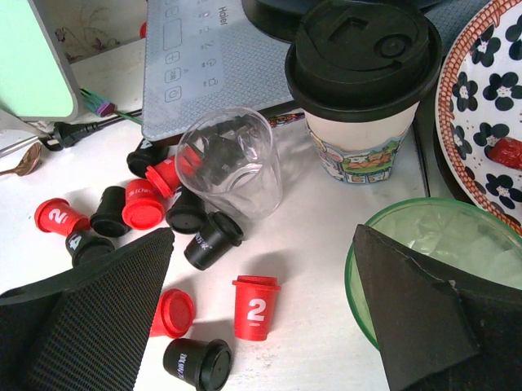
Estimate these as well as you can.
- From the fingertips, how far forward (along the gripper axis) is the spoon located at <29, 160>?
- 18.8 centimeters.
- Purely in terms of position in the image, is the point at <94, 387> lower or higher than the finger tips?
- Lower.
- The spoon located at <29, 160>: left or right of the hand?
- Left.
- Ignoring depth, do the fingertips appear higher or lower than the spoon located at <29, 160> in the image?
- Lower.
